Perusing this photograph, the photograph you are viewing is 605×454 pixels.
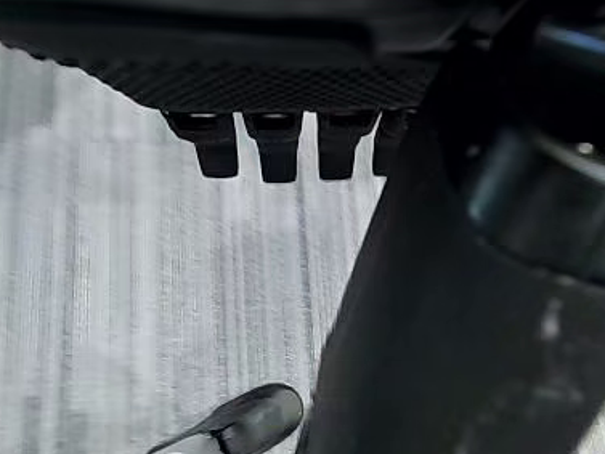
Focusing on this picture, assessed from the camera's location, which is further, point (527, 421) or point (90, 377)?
point (90, 377)

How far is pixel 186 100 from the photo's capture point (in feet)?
0.281

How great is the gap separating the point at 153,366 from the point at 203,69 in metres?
0.567

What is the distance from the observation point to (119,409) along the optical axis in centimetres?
56.1

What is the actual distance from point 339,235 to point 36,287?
0.383 meters

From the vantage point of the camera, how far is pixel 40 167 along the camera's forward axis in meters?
0.621

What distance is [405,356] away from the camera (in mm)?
55

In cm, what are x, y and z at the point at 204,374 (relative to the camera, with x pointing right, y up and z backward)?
(-11.8, -18.1, -58.6)

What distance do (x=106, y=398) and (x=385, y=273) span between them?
0.592 metres

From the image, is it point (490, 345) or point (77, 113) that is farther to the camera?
point (77, 113)

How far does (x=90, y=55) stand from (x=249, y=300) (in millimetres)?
566

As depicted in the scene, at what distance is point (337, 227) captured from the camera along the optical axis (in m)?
0.668

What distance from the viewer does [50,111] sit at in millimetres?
643

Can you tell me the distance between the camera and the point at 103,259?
604 millimetres

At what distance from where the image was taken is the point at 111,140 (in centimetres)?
64.6

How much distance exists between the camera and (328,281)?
64.4cm

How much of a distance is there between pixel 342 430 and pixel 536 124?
0.047 meters

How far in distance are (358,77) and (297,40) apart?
1.4 cm

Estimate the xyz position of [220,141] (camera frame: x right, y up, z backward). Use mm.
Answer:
(-23, 23, -136)

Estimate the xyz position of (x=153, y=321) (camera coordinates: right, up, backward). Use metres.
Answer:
(-0.182, -0.117, -0.593)

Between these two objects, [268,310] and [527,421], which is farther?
[268,310]
